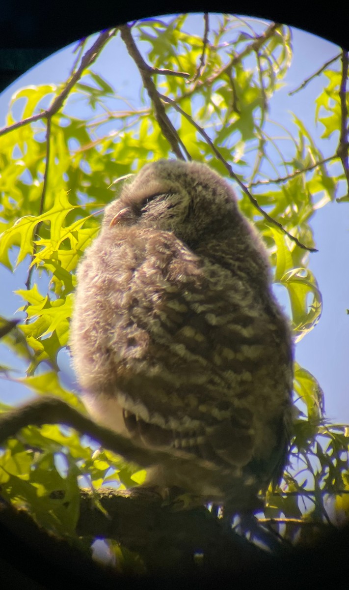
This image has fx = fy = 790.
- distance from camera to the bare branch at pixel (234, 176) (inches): 29
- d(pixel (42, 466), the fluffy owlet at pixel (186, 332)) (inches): 6
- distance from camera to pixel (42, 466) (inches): 22
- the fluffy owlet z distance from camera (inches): 25
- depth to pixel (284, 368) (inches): 26
